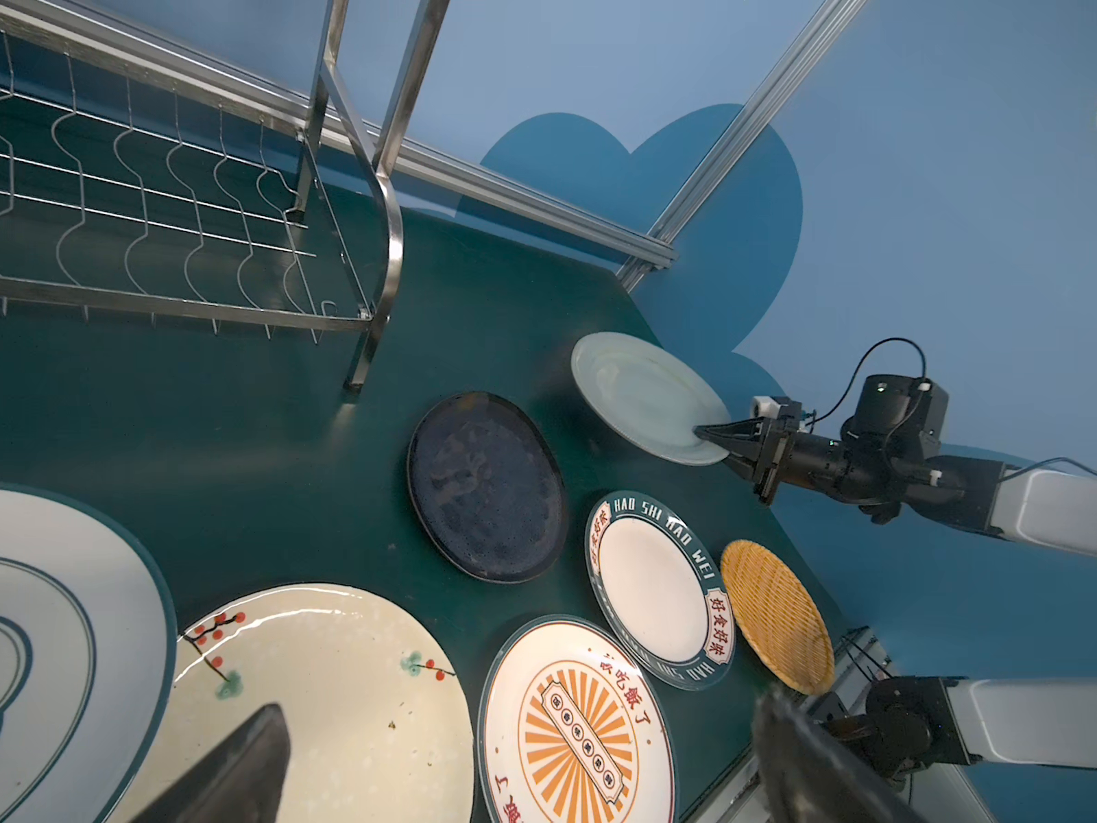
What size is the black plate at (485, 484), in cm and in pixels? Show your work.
Actual span ≈ 17.5 cm
Opposite edges: (439, 402), (534, 576)
Span in pixels = √((534 − 439)² + (576 − 402)²) = 198 px
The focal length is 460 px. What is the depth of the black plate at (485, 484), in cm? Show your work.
Distance = focal length × actual span ÷ span in pixels = 460 × 17.5 ÷ 198 = 40.7 cm
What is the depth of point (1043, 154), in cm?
55.7
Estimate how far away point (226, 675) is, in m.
0.253
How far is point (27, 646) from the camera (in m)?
0.211
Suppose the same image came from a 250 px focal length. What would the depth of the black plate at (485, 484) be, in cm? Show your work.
Distance = focal length × actual span ÷ span in pixels = 250 × 17.5 ÷ 198 = 22.1 cm
